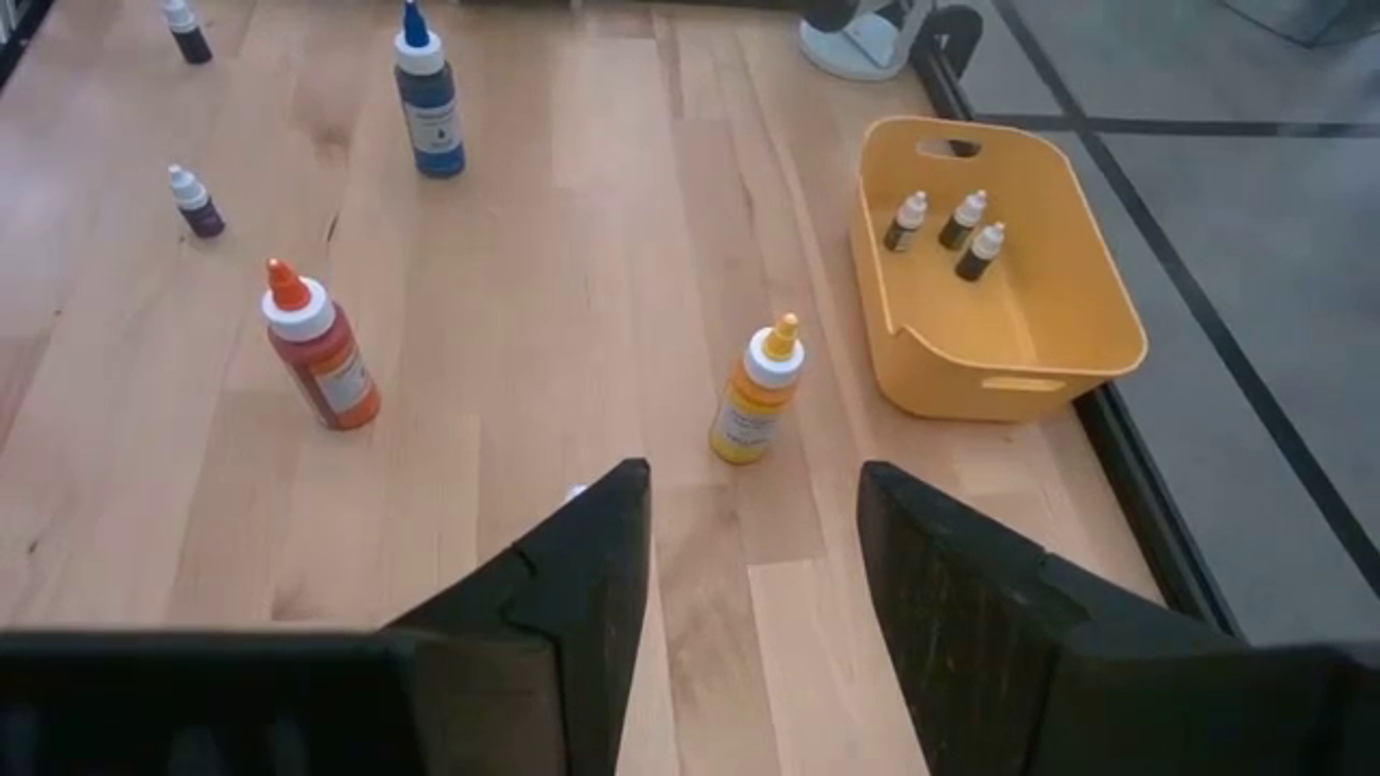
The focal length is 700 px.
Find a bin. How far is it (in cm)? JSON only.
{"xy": [997, 283], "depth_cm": 50.7}
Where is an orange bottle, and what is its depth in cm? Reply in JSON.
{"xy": [755, 399], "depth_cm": 34.8}
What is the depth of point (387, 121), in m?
0.52
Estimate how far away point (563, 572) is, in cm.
7.1
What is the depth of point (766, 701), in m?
0.34
